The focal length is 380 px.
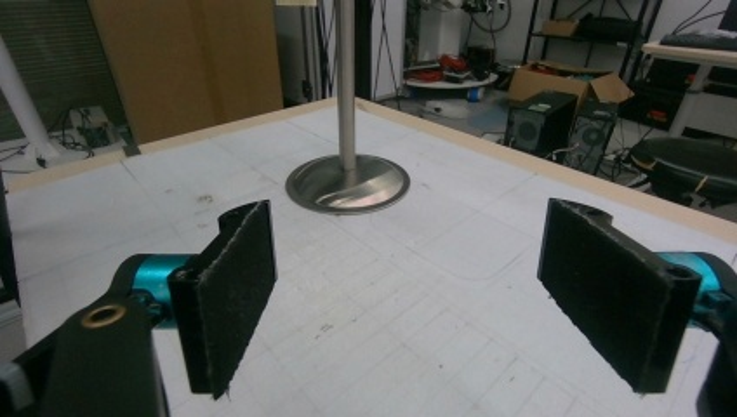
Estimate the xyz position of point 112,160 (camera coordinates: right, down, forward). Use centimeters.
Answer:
(-36.0, -6.8, 52.8)

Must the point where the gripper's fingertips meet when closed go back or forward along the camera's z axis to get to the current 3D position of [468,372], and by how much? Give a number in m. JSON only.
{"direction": "forward", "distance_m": 0.128}

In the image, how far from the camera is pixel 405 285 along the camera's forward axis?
0.307 metres

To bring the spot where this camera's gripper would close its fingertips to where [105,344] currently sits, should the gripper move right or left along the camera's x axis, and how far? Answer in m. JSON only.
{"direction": "left", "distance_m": 0.047}

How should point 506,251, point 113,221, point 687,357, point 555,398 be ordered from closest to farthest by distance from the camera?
point 555,398
point 687,357
point 506,251
point 113,221

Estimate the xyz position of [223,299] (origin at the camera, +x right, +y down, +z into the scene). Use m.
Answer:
(-0.027, 0.017, 0.071)

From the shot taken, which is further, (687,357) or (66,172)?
(66,172)

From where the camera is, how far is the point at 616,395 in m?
0.227

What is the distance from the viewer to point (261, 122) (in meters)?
0.693

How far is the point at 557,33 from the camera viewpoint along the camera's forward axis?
285.0cm

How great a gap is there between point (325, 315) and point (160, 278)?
0.708 feet

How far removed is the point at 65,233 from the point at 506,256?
0.425 meters

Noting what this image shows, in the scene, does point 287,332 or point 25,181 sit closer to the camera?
point 287,332

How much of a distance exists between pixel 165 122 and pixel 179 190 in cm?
145.6

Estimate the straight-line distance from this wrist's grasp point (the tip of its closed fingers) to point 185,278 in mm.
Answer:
63

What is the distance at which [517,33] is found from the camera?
311.6 centimetres

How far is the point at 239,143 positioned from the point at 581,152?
156.9 centimetres

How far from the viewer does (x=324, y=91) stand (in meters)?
1.454

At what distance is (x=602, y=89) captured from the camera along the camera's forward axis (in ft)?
7.517

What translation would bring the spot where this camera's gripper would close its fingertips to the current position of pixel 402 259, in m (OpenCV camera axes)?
(0.022, 0.037, 0.222)

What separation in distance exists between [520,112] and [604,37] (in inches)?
63.68

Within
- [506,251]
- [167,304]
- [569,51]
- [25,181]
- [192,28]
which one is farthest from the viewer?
[569,51]

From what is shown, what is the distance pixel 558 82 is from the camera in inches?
93.12

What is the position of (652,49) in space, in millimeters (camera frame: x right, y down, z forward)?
(954, -534, 1251)

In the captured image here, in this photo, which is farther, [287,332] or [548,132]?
[548,132]

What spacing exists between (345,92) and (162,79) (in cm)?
153.3

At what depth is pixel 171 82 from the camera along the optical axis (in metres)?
1.620
